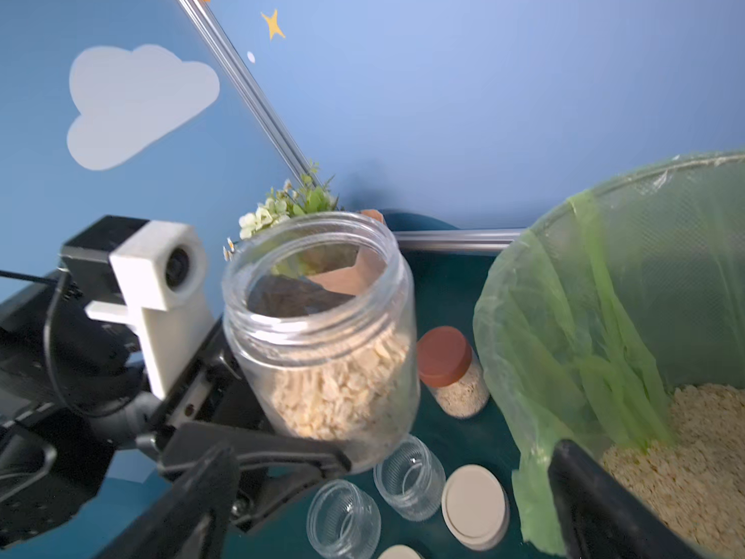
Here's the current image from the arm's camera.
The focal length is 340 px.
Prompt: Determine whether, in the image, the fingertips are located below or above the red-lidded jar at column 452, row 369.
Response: below

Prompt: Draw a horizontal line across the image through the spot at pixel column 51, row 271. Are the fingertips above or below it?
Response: below

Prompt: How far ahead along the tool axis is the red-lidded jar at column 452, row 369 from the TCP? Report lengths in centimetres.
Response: 28.3 cm

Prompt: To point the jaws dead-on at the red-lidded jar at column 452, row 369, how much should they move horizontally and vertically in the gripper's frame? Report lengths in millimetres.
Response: 87 mm to the right, 220 mm down

